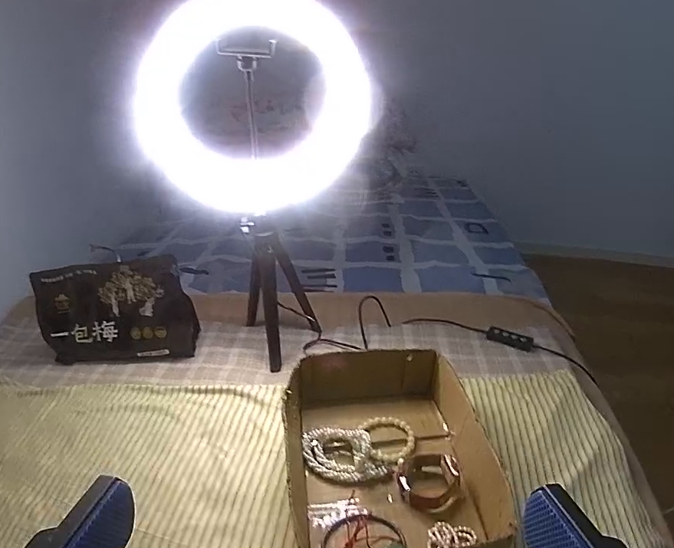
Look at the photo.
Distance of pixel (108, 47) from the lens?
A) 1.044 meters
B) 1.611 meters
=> A
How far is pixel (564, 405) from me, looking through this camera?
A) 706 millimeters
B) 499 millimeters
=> B
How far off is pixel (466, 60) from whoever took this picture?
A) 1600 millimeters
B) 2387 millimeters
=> A
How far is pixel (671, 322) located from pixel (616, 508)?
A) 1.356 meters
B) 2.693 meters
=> A
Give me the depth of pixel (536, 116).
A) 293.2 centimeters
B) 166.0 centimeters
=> B
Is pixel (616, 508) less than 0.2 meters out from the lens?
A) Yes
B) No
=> B
